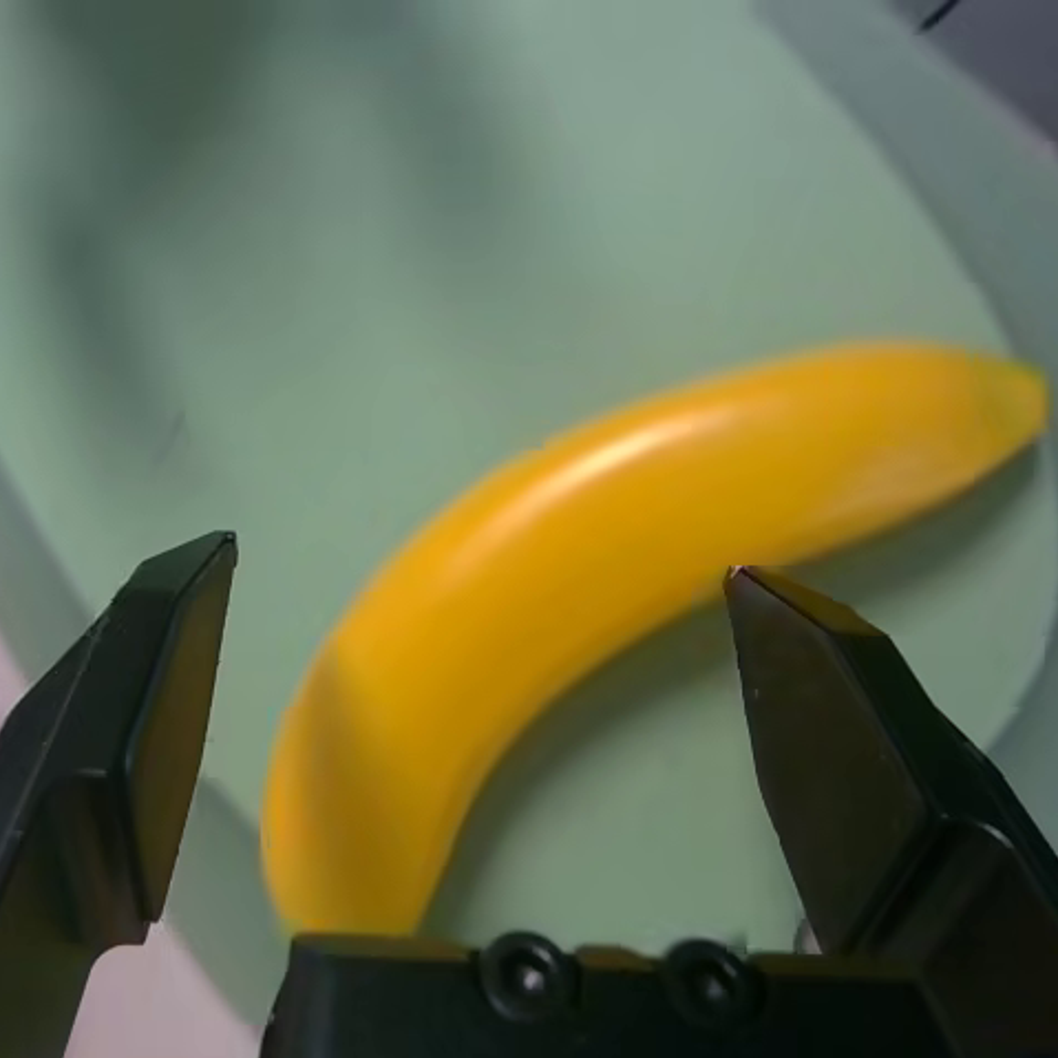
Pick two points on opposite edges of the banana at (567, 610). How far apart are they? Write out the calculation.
Actual size ≈ 14.5 cm
Edges: (264, 850), (905, 343)
Apparent size = √((905 - 264)² + (850 - 343)²) = 817 px
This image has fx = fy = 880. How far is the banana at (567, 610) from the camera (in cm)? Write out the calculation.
Distance from the camera = focal length · actual size / apparent size = 880 · 14.5 / 817 = 15.6 cm
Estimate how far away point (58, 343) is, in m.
0.212
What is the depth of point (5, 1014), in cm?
6.9
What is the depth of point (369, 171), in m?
0.191
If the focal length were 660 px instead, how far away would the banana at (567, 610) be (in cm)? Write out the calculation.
Distance from the camera = focal length · actual size / apparent size = 660 · 14.5 / 817 = 11.7 cm
